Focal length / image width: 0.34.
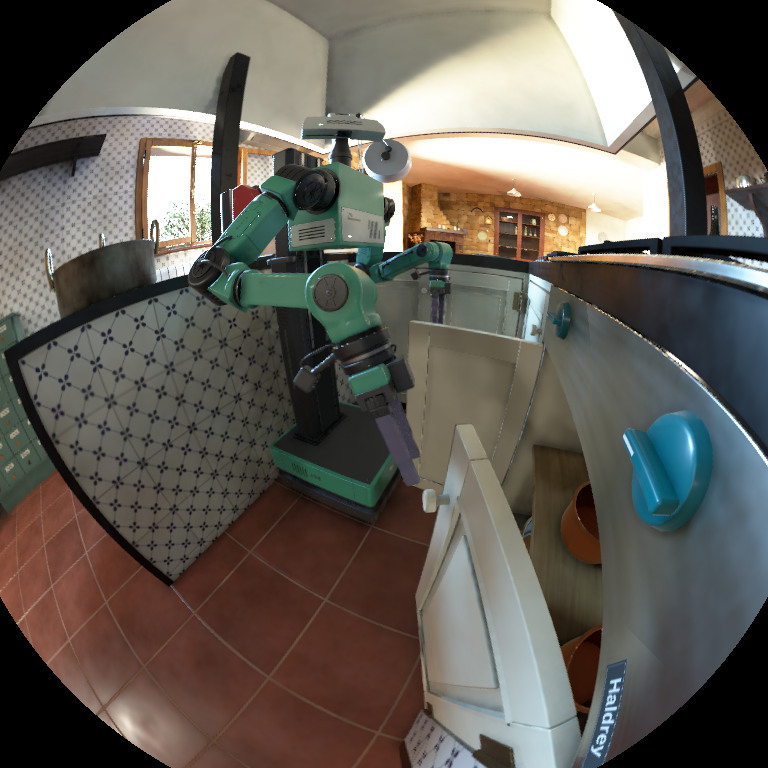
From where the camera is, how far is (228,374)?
0.76m

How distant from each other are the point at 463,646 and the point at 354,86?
2.79 metres

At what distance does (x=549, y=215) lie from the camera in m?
5.47

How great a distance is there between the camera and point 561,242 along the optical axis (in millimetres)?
5705

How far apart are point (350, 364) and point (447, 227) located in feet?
24.11

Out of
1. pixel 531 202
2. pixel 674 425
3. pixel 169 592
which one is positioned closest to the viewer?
pixel 674 425

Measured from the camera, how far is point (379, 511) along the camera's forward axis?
0.87 m

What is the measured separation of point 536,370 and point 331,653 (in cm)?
93.5

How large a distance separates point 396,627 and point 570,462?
679 millimetres

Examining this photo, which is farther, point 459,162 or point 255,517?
point 459,162

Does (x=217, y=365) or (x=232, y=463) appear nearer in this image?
(x=217, y=365)

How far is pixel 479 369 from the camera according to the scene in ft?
2.14

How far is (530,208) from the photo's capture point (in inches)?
222.45

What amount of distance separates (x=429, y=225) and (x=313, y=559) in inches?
279.40

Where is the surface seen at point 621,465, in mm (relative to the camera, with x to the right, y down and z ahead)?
(178, 61, 135)

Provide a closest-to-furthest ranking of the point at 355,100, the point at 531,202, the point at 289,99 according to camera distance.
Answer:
1. the point at 289,99
2. the point at 355,100
3. the point at 531,202

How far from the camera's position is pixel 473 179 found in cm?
485.3

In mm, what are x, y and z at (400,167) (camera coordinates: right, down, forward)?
(106, -1397, 1306)

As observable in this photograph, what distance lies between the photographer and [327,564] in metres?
0.72

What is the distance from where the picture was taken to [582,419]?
0.24m

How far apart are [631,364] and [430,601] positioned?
541 millimetres

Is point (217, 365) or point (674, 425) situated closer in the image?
point (674, 425)

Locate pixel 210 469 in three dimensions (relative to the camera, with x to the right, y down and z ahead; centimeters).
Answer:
(-58.5, 28.8, 72.7)
